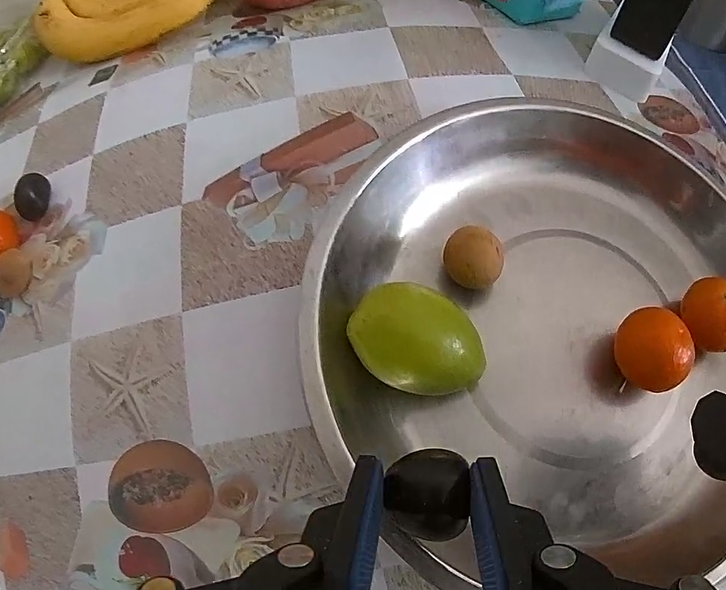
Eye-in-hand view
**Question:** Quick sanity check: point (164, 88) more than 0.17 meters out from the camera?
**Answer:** Yep.

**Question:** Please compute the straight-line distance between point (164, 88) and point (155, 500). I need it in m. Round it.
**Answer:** About 0.25 meters.

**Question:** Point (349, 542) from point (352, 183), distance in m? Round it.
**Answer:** About 0.14 meters.

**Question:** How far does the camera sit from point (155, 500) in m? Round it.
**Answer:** About 0.17 meters.

